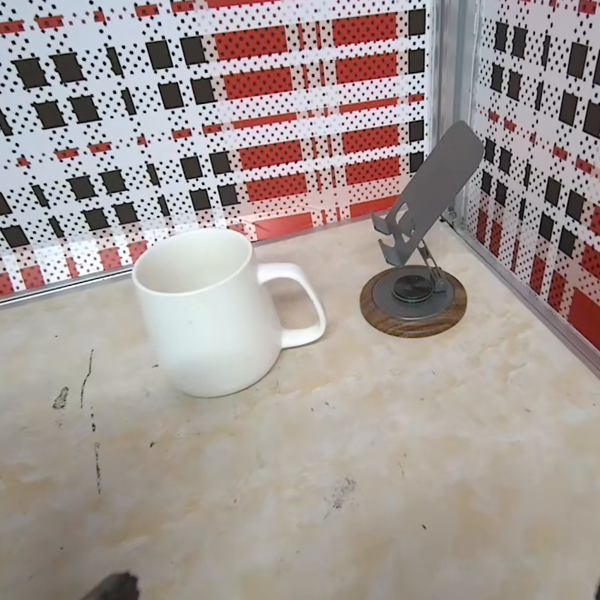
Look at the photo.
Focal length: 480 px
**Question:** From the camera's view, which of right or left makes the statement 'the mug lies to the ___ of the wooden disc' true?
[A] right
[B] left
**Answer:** B

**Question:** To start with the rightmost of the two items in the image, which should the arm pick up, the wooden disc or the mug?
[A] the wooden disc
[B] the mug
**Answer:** A

